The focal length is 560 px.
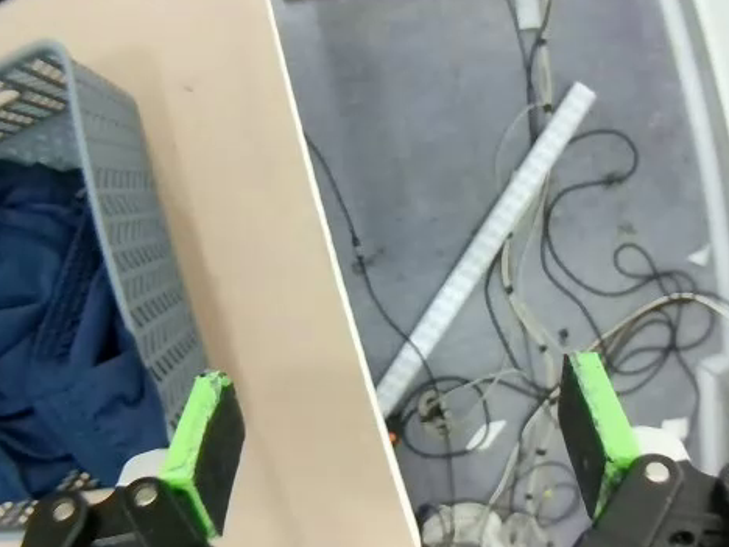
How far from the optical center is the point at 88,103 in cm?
30.7

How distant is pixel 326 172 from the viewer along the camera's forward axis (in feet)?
4.256

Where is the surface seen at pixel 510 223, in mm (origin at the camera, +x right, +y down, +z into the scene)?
(335, -115, 1286)

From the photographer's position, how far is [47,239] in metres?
0.326

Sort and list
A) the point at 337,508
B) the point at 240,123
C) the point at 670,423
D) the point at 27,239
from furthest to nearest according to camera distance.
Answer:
the point at 670,423 → the point at 337,508 → the point at 240,123 → the point at 27,239

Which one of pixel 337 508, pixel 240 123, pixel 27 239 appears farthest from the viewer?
pixel 337 508

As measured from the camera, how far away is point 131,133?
388mm

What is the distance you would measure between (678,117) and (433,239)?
2.364ft

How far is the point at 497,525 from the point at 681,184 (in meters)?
1.026

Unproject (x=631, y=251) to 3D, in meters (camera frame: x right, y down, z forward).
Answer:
(0.669, -0.052, 1.329)

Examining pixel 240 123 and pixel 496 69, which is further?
pixel 496 69

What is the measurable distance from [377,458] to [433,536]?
3.613ft

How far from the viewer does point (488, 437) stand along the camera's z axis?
139.0 cm

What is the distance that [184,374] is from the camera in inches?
14.76

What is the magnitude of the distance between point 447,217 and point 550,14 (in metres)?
0.570

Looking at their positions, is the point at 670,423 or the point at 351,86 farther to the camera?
the point at 670,423

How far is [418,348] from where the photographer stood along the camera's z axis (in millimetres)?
1335

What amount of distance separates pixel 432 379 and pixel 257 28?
42.84 inches

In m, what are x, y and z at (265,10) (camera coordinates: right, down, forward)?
(-0.079, -0.201, 0.404)

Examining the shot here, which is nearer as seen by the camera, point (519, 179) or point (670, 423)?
point (519, 179)

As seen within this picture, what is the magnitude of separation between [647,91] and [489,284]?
0.644m

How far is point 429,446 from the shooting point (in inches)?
54.82

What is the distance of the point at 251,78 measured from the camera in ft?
1.348
